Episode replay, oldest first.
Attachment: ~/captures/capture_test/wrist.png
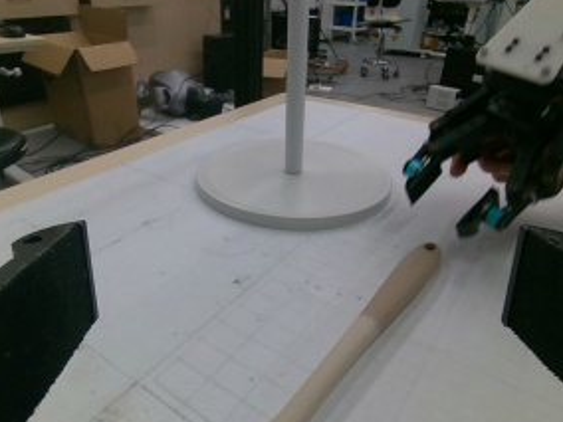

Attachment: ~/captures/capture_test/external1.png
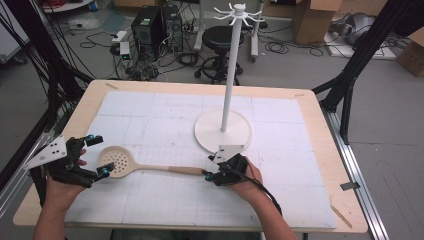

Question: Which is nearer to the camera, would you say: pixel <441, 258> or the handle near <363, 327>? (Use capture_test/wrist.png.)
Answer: the handle near <363, 327>

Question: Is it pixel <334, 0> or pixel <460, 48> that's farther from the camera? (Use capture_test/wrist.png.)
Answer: pixel <334, 0>

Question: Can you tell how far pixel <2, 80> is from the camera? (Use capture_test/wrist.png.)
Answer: ~223 cm

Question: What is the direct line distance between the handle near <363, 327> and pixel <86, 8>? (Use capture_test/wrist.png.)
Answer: ~262 cm

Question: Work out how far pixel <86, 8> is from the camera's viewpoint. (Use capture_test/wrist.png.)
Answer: ~231 cm

